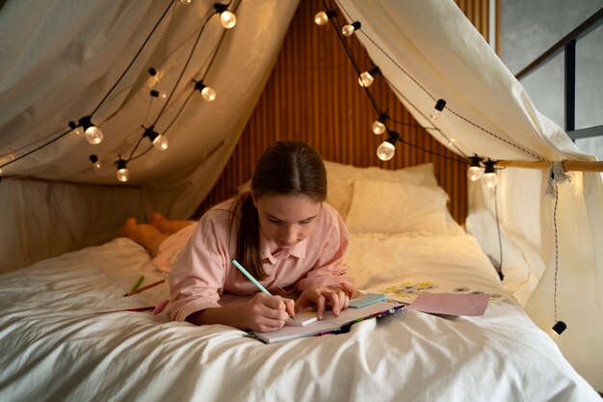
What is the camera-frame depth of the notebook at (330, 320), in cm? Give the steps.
Opposite edges: (259, 340), (404, 303)
Actual size across the line of sight ≈ 30.8 cm
Size in pixels = √((404 - 259)² + (340 - 303)²) = 150 px
Focal length ≈ 470 px
Depth = focal length × actual size / size in pixels = 470 × 30.8 / 150 = 96.5 cm
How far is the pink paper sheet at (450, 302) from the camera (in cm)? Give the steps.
Opposite edges: (410, 304), (488, 305)
Actual size across the line of sight ≈ 17.9 cm
Size in pixels = √((488 - 410)² + (305 - 304)²) = 78 px
Depth = focal length × actual size / size in pixels = 470 × 17.9 / 78 = 107.9 cm
